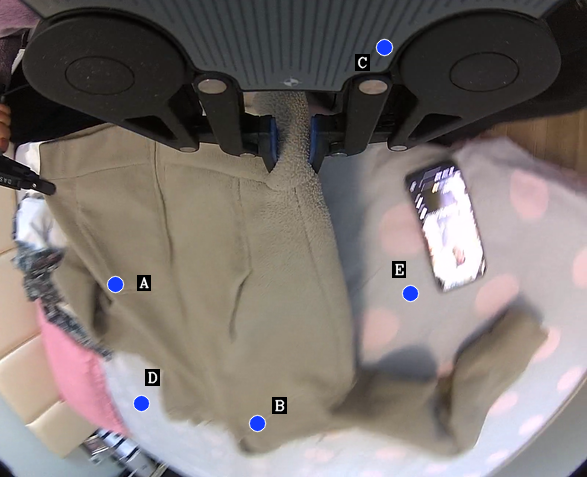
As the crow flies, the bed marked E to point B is 35.5 centimetres.
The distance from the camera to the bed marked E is 33.8 centimetres.
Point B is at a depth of 40.9 centimetres.
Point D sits 77.6 centimetres from the camera.
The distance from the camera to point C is 4.7 centimetres.
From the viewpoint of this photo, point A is 36.6 centimetres away.
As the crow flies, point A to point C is 45.6 centimetres.
